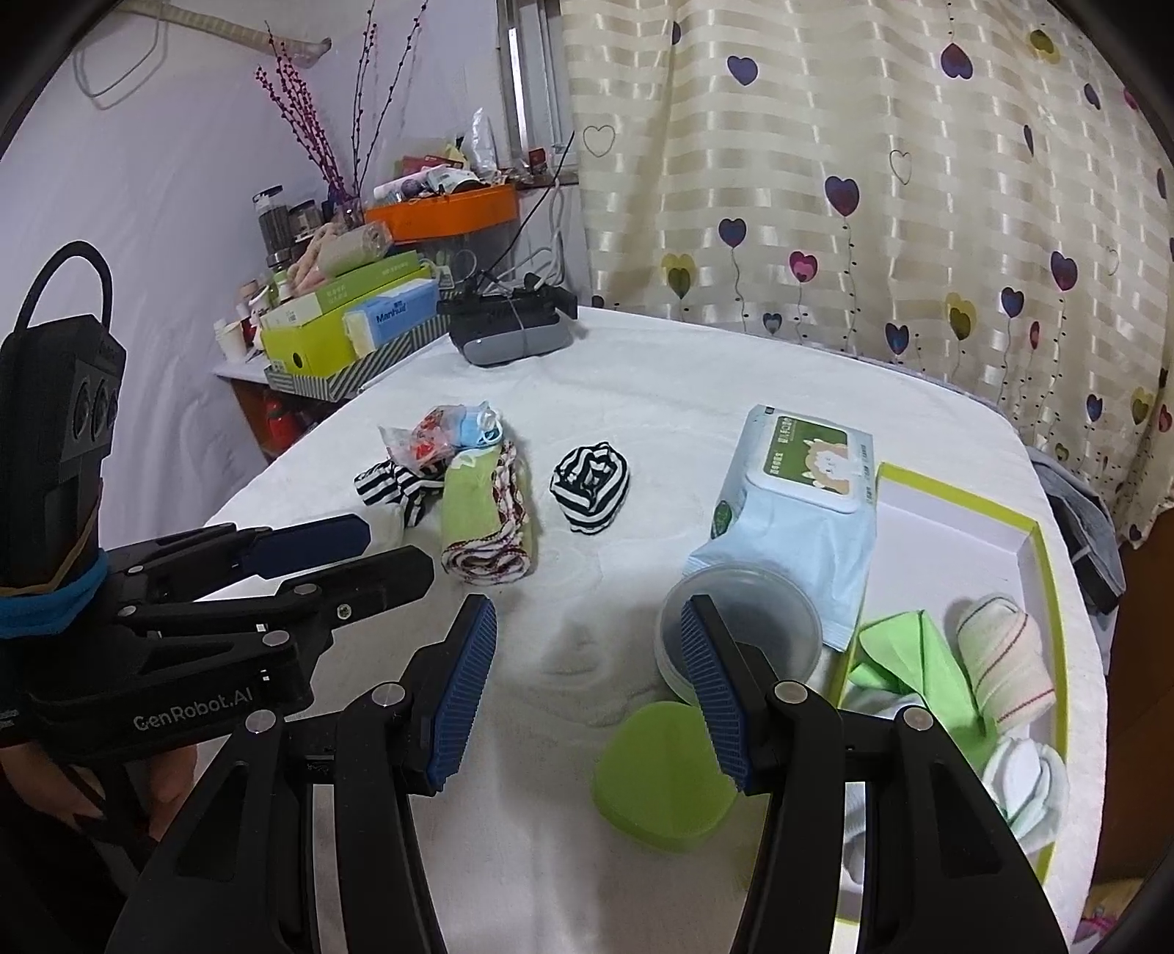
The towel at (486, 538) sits 24.5 centimetres from the camera.
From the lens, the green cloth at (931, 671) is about 16.9 centimetres away.
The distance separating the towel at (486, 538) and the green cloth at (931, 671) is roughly 25.5 centimetres.
